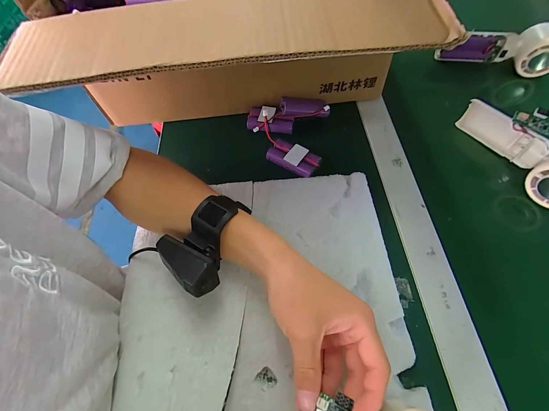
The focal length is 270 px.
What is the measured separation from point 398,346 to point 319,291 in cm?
10.8

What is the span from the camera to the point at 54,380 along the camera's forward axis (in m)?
0.184

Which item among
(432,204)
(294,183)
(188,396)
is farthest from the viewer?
(432,204)

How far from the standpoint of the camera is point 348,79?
1.199ft

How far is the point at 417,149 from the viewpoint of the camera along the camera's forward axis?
1.525 feet

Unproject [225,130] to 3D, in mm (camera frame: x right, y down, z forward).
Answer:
(-77, -119, 425)

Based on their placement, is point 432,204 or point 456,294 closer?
point 456,294

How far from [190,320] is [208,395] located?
0.208 feet

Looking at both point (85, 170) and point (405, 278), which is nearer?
point (85, 170)

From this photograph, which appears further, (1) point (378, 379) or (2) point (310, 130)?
(2) point (310, 130)

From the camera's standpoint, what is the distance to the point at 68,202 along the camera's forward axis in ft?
0.794

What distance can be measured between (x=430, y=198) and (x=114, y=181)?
46.1 cm

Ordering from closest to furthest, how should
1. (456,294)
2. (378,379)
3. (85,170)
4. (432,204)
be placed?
(378,379)
(85,170)
(456,294)
(432,204)

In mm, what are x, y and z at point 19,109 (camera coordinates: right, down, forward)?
(-191, -72, 200)

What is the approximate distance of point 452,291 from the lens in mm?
272

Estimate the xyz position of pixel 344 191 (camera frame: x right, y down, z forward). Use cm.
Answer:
(8.5, -1.7, 32.6)

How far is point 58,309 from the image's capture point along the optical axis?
0.650 ft

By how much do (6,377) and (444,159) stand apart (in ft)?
1.733

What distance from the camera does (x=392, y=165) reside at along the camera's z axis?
0.351 meters

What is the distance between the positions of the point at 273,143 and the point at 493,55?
390 millimetres

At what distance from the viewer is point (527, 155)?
323 millimetres

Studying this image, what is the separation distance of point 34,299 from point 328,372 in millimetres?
220

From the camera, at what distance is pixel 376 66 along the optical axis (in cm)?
33.9
